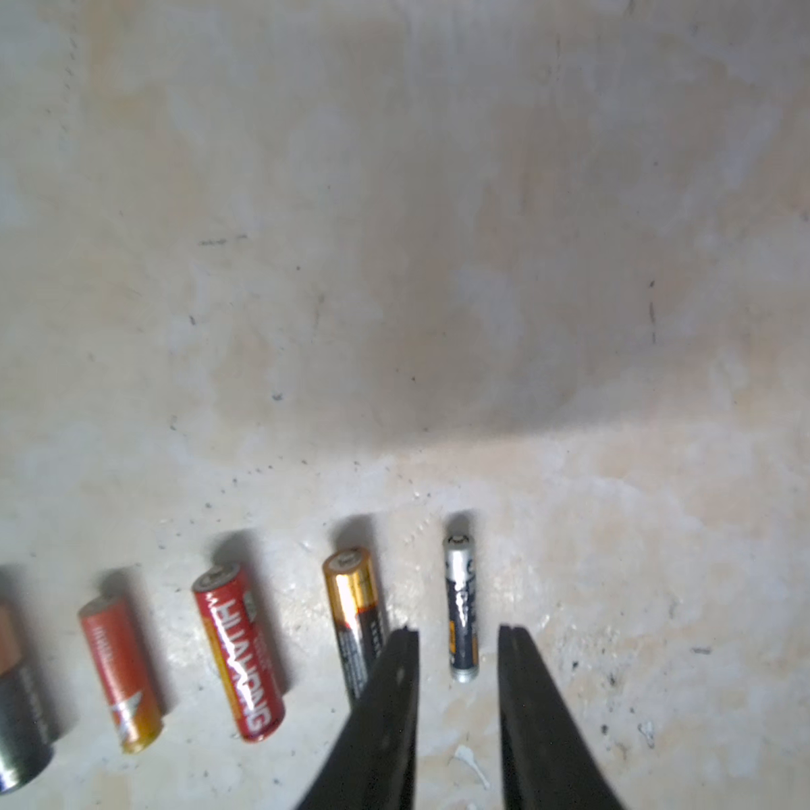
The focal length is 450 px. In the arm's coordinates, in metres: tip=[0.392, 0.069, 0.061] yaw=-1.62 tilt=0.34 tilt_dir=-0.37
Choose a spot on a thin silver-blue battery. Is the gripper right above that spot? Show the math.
Thin silver-blue battery: pixel (460, 610)
Where the gripper would land: (437, 554)
Gap right in the image ≈ 0.007 m
Gap up in the image ≈ -0.016 m
Image right, in the arm's axes = (cos(yaw), sin(yaw)) = (cos(-1.62), sin(-1.62)) = (-0.049, -0.999)
Image up, in the arm's axes = (-sin(yaw), cos(yaw)) = (0.999, -0.049)
Move = gap right × image right + gap up × image up = 0.007 × (-0.049, -0.999) + (-0.016) × (0.999, -0.049) = (-0.016, -0.006) m
New position = tip + move = (0.392, 0.069) + (-0.016, -0.006) = (0.376, 0.063) m
Distance to move = √((-0.016)² + (-0.006)²) = 0.017 m
Lined up (within 0.02 m)? 0.017 < 0.02, so yes
